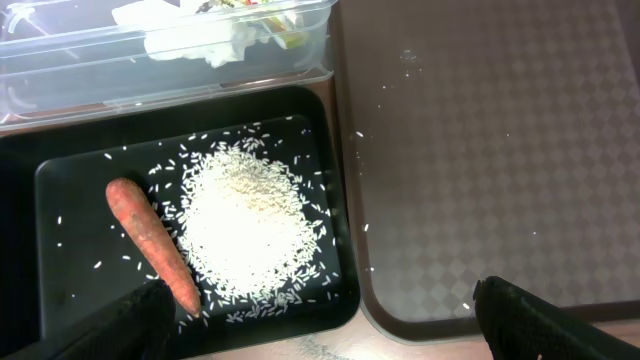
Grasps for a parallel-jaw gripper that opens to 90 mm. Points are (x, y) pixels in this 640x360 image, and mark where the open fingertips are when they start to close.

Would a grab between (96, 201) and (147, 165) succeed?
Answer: No

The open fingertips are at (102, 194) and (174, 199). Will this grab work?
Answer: Yes

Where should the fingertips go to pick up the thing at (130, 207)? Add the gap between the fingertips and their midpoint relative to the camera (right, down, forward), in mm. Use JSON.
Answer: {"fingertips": [[140, 262], [185, 230]], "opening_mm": 44, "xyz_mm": [-131, 54, 266]}

